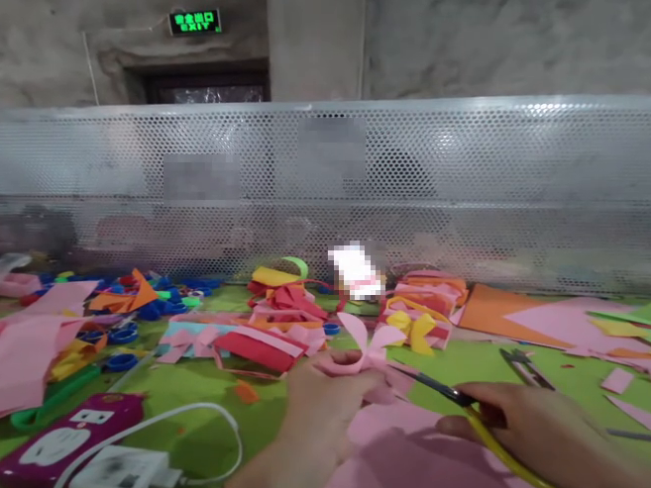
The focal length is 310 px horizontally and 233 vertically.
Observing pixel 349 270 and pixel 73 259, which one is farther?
pixel 73 259

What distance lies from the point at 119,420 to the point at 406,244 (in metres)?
0.948

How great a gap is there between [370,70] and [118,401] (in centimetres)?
249.8

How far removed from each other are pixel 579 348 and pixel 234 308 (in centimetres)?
58.3

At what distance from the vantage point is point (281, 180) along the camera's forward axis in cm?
133.7

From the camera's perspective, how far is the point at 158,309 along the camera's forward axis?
0.562 metres

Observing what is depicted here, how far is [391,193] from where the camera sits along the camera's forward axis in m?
1.172

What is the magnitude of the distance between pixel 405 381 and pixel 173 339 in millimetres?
338

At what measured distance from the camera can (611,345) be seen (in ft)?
1.533

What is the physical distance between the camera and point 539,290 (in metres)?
0.738

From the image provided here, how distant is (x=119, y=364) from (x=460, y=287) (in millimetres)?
586

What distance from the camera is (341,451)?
20.1cm

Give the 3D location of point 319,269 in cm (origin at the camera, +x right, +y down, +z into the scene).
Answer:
(-1.3, 8.5, 75.1)

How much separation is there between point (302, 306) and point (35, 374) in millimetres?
344

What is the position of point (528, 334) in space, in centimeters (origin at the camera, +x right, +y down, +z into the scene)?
(33.2, 19.9, 50.3)

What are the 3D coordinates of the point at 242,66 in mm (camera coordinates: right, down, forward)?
(-540, -1518, 2139)

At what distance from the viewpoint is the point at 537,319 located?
566 mm

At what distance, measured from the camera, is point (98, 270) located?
0.815 meters

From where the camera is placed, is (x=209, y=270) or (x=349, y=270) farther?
(x=209, y=270)

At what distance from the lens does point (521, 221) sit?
1.287 metres
